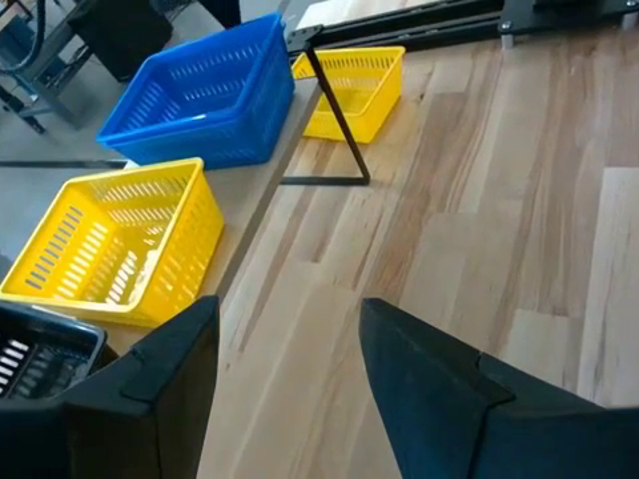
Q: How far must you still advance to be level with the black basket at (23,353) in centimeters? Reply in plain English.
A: 19.9 centimeters forward.
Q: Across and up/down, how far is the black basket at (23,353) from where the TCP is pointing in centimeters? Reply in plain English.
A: About 20.2 centimeters to the left and 14.7 centimeters down.
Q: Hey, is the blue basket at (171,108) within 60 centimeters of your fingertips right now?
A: Yes.
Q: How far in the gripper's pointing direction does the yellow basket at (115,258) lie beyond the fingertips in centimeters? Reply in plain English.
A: Something like 26.6 centimeters.
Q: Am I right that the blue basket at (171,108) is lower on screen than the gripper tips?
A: No.
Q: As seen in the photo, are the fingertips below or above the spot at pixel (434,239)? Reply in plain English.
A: In the photo, the fingertips are below the spot at pixel (434,239).
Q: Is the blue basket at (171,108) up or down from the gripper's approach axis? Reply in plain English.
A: For pointing at the blue basket at (171,108), the required vertical shift in gripper coordinates is up.
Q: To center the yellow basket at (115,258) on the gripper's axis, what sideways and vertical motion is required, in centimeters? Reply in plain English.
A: The in-plane displacement from the gripper axis to the yellow basket at (115,258) amounts to 14.2 centimeters to the left and 9.1 centimeters down.
